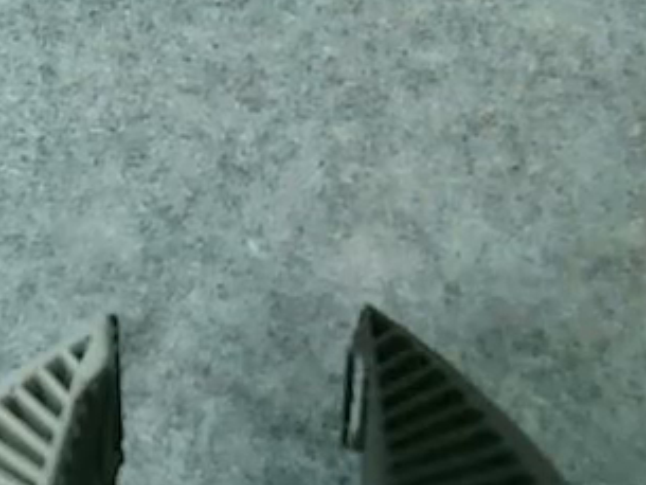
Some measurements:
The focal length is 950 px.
What's the z-distance of the spot at 299,166 from the camera?
A: 13 cm
B: 20 cm
Answer: B
Which of the spot at 433,380 or the spot at 240,310 is the shorter distance from the camera?
A: the spot at 240,310
B: the spot at 433,380
Answer: B
At what distance from the camera does the spot at 382,9 appear?
A: 21 cm
B: 43 cm
Answer: A
how far away is the spot at 403,202 from the camera in this shot
A: 57 cm
B: 20 cm
C: 33 cm
D: 97 cm
Answer: B
Is distance camera to the spot at 632,187 smaller than 14 cm?
A: No
B: Yes
Answer: A
distance from camera to the spot at 386,248?
A: 11 cm
B: 34 cm
C: 19 cm
Answer: C
What's the as-the-crow-flies distance from the spot at 433,380 to the spot at 386,248?
A: 4 cm
B: 7 cm
Answer: B
